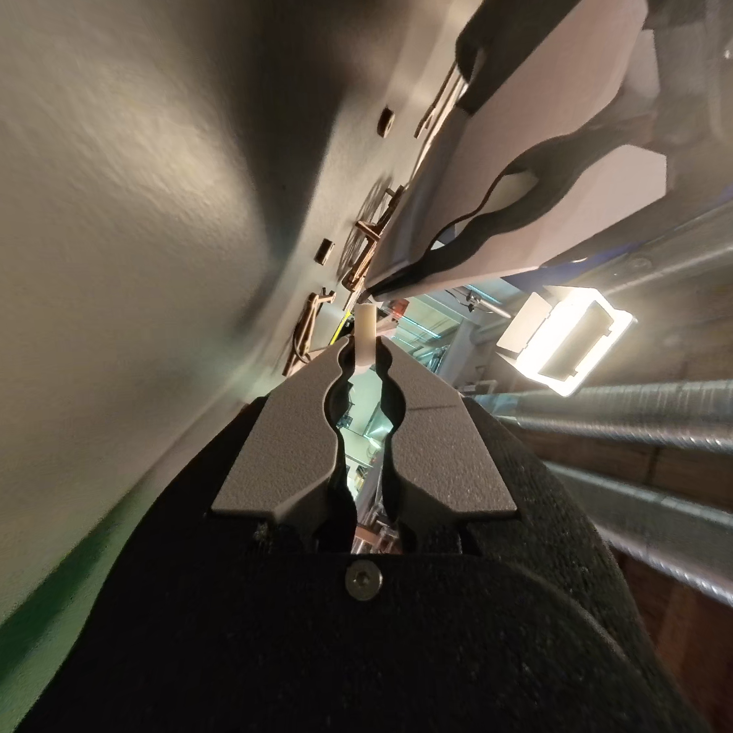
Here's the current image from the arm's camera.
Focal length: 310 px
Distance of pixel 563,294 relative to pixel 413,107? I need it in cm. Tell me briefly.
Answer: The actual distance between pixel 413,107 and pixel 563,294 is close to 77.1 cm.
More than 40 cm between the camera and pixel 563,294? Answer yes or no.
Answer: Yes.
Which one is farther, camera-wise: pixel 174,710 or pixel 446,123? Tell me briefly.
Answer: Measured from the camera, the farther of pixel 174,710 and pixel 446,123 is pixel 446,123.
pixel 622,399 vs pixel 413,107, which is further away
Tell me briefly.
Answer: Comparing pixel 622,399 with pixel 413,107, the object at greater depth is pixel 622,399.
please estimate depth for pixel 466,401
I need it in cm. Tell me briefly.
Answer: The camera sees pixel 466,401 at a depth of 9.5 cm.
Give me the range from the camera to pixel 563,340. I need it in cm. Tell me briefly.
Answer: From the viewpoint of this photo, pixel 563,340 is 62.8 cm away.
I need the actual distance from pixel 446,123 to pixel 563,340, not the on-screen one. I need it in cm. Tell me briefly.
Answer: A straight line from pixel 446,123 to pixel 563,340 would be 65.7 cm long.
